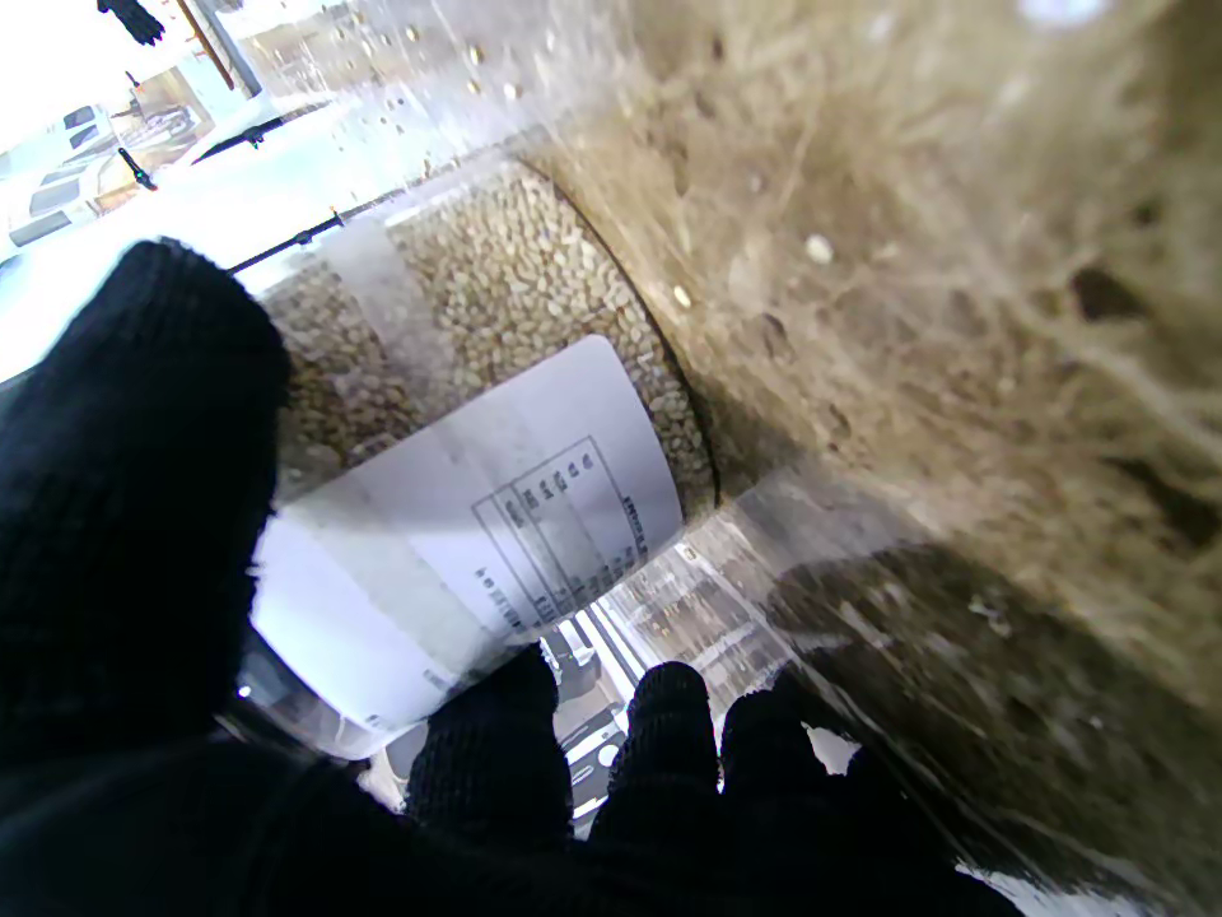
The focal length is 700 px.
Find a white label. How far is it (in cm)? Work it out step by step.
Location: (491, 524)
Edges: (280, 654), (657, 439)
Size in pixels = √((657 - 280)² + (654 - 439)²) = 434 px
Real size ≈ 6.1 cm
Depth = focal length · real size / size in pixels = 700 · 6.1 / 434 = 9.8 cm
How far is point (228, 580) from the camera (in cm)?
6.6
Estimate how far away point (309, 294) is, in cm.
9.3
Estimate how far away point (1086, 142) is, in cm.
3.9
